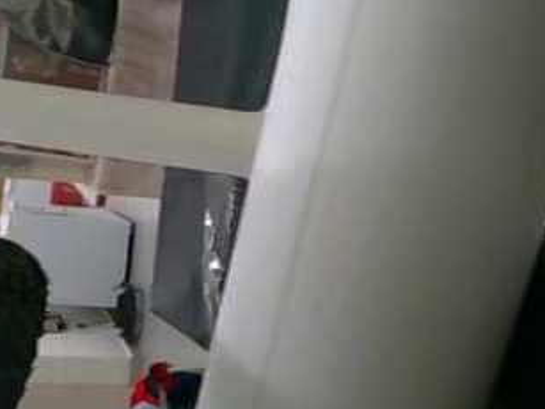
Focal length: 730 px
Find the depth of point 487,203.
(A) 7 cm
(B) 13 cm
Answer: (A) 7 cm
Say how far point 487,203 is from point 311,281. A rough figure will do.
Answer: 2 cm
What depth would a depth sensor at the camera report for point 458,326?
(A) 14 cm
(B) 2 cm
(C) 4 cm
(D) 8 cm
Answer: (D) 8 cm
Please report the distance between the lens and point 469,121.
(A) 12 cm
(B) 7 cm
(C) 4 cm
Answer: (B) 7 cm
At what distance from the camera does point 394,70 appear?
(A) 5 cm
(B) 7 cm
Answer: (B) 7 cm
Tell me the distance from the viewpoint to point 442,0.
(A) 14 cm
(B) 7 cm
Answer: (B) 7 cm
